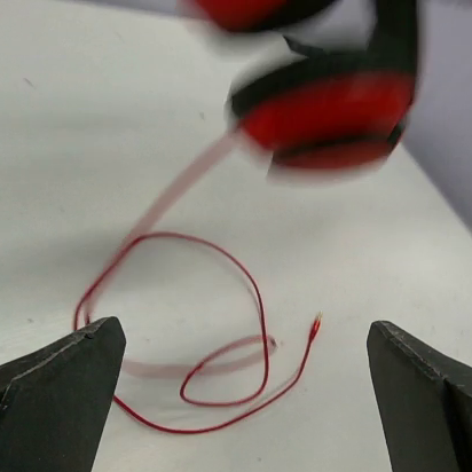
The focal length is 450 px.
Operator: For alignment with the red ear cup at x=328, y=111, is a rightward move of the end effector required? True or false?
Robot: true
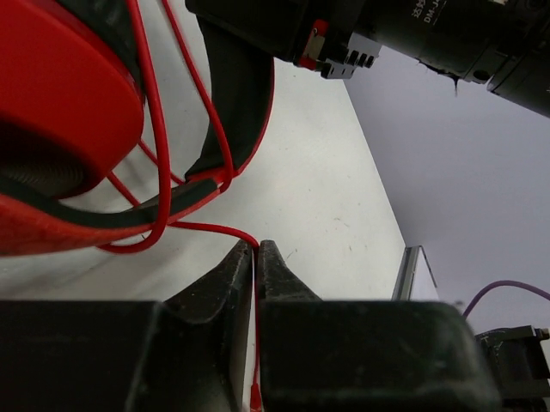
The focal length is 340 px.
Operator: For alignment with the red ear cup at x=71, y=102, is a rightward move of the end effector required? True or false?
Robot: false
